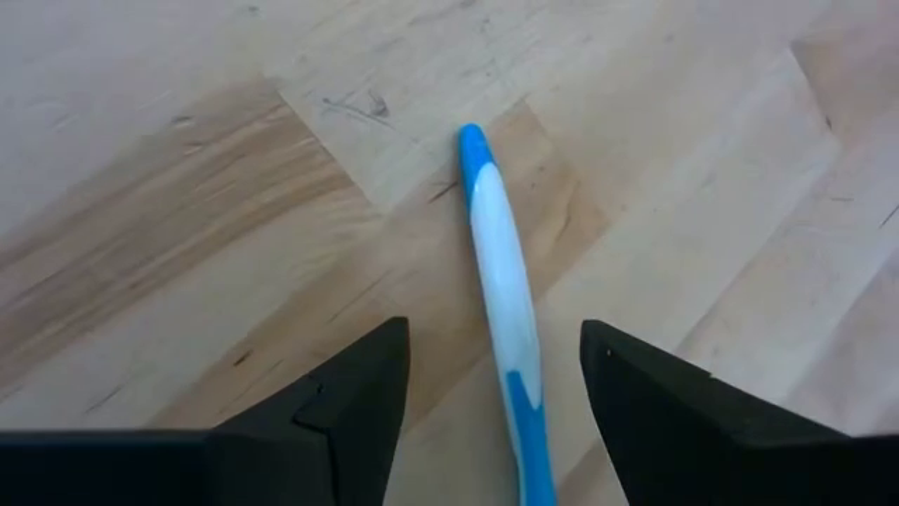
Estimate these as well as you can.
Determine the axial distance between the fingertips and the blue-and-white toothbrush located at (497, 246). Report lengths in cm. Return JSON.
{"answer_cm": 0.7}
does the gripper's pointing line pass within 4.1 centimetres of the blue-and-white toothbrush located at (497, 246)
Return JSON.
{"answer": true}
